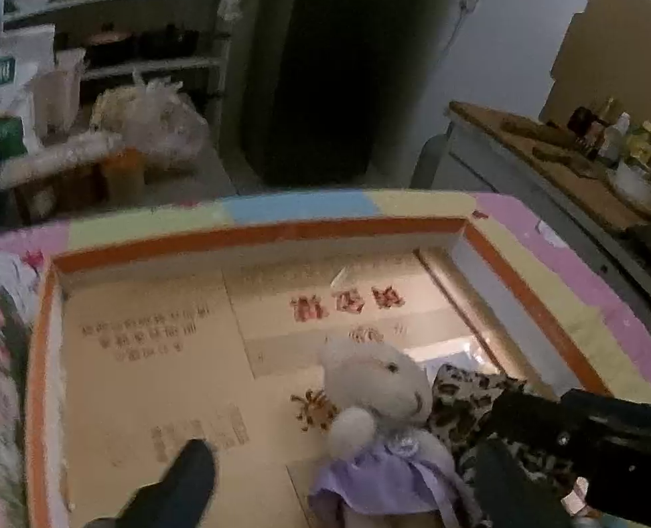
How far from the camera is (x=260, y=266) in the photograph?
0.263 m

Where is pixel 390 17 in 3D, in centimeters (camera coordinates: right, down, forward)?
(26.3, -110.8, 156.7)

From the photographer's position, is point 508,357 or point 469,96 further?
point 469,96

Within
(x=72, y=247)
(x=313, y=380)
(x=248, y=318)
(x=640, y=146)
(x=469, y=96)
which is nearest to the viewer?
(x=313, y=380)

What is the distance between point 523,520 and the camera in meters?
0.069

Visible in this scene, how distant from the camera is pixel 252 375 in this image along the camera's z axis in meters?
0.202

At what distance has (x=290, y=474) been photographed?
164mm

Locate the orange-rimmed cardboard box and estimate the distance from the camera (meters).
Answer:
(47, 403), 0.149 meters

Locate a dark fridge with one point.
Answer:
[345,35]

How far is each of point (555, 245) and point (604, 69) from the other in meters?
1.137

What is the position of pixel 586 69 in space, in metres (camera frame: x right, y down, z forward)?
(0.865, -0.720, 1.095)

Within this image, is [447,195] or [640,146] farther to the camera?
[640,146]

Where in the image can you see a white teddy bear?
(376, 396)

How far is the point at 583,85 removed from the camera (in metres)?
1.125

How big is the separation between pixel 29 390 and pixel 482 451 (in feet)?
0.572

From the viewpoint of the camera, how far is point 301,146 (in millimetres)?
1859

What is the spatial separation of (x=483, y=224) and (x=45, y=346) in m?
0.376

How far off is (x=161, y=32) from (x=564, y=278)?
1.790 m

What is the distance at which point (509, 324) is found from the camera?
266 millimetres

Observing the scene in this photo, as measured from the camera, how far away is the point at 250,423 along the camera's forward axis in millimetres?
180
